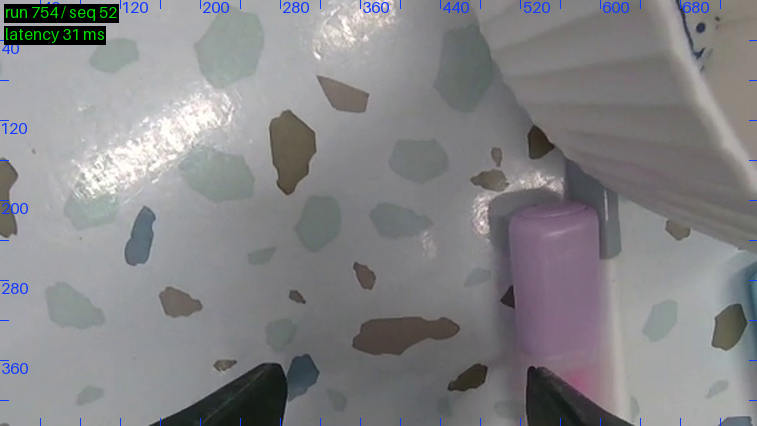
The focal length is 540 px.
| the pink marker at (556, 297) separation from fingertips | 47 mm. |
